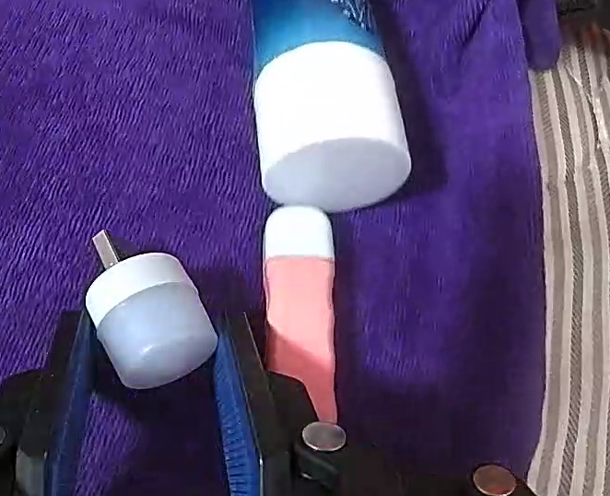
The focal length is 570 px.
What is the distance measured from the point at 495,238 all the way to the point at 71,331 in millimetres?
94

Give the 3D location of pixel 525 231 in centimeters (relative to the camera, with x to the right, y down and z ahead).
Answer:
(5.0, -0.2, 12.1)

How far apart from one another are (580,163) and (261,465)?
0.155m

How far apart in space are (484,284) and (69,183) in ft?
0.351

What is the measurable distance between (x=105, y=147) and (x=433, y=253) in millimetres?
93

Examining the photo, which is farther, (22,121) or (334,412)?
(22,121)

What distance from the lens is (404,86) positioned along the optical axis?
0.547 feet

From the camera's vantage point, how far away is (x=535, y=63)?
0.188 meters

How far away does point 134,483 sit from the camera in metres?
0.114

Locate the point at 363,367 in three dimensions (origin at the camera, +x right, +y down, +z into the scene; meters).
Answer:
(0.015, 0.028, 0.134)

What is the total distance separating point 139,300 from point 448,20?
125mm

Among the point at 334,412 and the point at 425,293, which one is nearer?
the point at 334,412

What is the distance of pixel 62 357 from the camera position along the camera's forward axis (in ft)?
0.309

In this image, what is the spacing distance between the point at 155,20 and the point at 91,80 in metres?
0.030

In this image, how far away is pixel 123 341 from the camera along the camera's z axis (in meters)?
0.107

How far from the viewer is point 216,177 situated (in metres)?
0.147

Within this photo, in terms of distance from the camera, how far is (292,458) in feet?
0.263

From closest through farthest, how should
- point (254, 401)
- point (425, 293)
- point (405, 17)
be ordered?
point (254, 401) < point (425, 293) < point (405, 17)

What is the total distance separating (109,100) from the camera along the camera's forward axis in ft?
0.496

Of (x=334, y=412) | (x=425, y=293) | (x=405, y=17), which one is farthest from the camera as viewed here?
(x=405, y=17)

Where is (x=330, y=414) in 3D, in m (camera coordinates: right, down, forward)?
(0.007, 0.035, 0.118)

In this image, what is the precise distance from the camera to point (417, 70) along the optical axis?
0.555 ft
